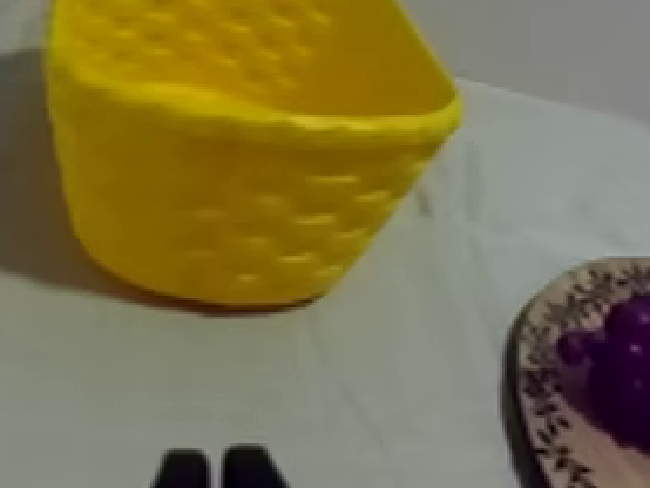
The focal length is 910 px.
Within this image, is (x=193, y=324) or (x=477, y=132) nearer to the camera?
(x=193, y=324)

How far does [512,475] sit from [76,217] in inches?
9.28

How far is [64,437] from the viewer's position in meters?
0.346

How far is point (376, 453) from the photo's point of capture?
0.388 metres

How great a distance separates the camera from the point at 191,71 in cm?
57.8

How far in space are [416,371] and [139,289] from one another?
0.459 feet

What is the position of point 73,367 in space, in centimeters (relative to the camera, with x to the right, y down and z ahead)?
(-10.7, 5.3, 37.6)

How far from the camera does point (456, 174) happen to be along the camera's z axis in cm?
60.8

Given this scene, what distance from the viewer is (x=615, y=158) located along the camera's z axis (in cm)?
71.3

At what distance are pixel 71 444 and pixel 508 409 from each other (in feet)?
0.694

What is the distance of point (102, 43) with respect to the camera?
537 millimetres

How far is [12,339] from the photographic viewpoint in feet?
1.246

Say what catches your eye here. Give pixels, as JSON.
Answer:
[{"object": "basket", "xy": [238, 102]}]

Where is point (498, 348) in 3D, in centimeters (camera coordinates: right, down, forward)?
(9.2, 5.4, 47.3)

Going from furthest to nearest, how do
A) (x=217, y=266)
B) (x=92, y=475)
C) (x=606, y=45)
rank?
(x=606, y=45) > (x=217, y=266) > (x=92, y=475)

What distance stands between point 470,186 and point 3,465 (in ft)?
1.225

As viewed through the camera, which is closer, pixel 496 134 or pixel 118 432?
pixel 118 432

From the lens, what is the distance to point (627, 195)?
0.664 metres
